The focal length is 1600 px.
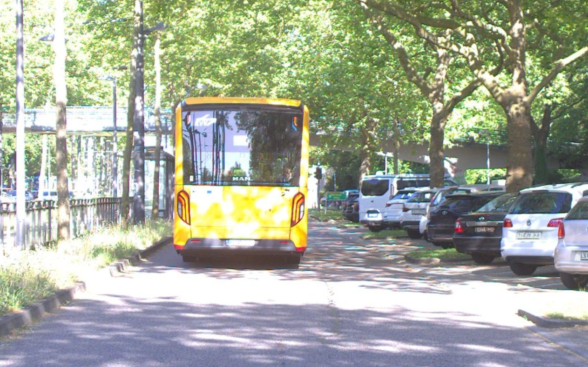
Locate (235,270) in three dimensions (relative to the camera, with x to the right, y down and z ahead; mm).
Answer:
(-1025, 1534, 28079)

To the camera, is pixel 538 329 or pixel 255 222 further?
pixel 255 222

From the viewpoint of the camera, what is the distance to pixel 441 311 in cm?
2007

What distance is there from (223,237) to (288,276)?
111 inches

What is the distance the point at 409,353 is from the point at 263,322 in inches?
135

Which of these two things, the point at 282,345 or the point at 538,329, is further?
the point at 538,329

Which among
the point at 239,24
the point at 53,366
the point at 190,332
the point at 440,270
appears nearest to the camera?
the point at 53,366

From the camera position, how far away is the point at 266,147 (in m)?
29.4

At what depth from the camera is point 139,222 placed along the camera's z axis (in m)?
41.3

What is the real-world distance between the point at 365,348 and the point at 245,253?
1595cm

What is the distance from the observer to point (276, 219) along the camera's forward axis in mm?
29448

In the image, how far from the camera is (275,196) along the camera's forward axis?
29.4 metres

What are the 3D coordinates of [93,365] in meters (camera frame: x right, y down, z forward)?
(-1.67, 1.51, 13.24)

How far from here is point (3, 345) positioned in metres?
14.7

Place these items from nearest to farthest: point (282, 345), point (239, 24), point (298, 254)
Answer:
point (282, 345) → point (298, 254) → point (239, 24)

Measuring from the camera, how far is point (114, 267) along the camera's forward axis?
26.2 metres

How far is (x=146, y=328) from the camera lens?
17.0 metres

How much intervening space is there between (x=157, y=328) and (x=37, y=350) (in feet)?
9.28

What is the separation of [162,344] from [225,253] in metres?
15.9

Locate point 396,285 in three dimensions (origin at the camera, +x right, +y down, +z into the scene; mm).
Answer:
(1608, 1600, 25092)

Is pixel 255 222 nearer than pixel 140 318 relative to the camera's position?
No

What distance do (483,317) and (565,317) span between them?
66.2 inches

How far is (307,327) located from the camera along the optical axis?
17371 millimetres
